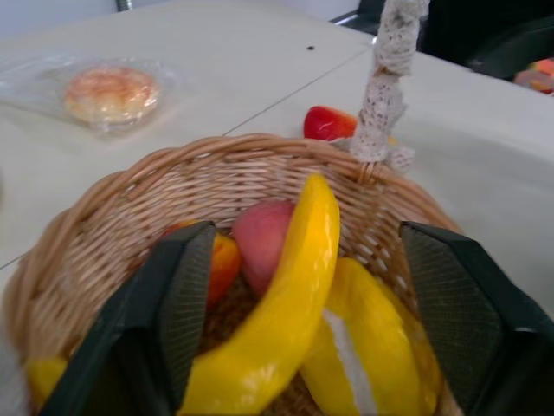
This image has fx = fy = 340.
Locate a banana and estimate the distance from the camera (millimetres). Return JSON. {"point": [294, 295], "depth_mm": 152}
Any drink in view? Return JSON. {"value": false}
